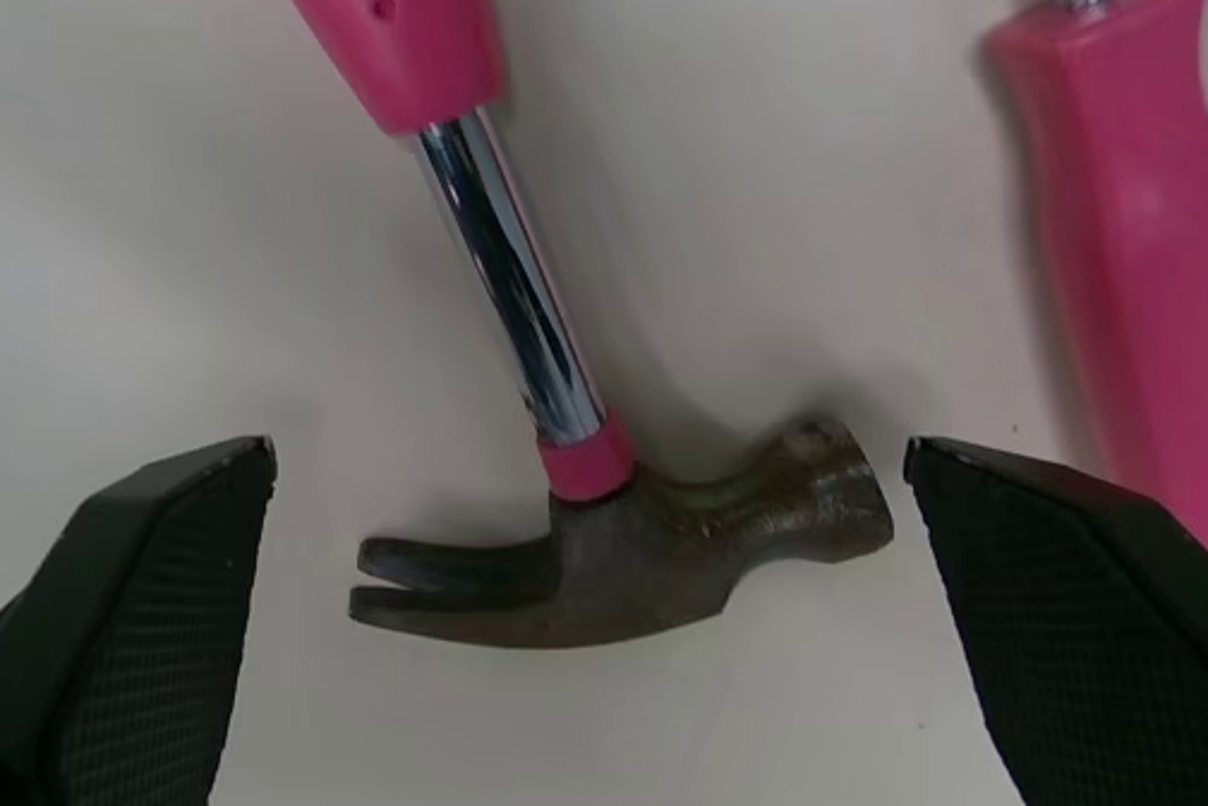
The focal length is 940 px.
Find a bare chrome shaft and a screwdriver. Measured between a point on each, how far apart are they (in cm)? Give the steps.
Bare chrome shaft: pixel (458, 149), depth ≈ 9.9 cm
Screwdriver: pixel (1151, 245), depth ≈ 10.4 cm
Offset across the image ≈ 7.8 cm
Depth offset = 10.4 - 9.9 = 0.5 cm
Total distance = √(offset across the image² + depth offset²) = √(7.8² + 0.5²) = 7.8 cm
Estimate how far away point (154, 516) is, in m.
0.07
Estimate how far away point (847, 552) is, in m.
0.12
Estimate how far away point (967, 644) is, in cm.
9.1
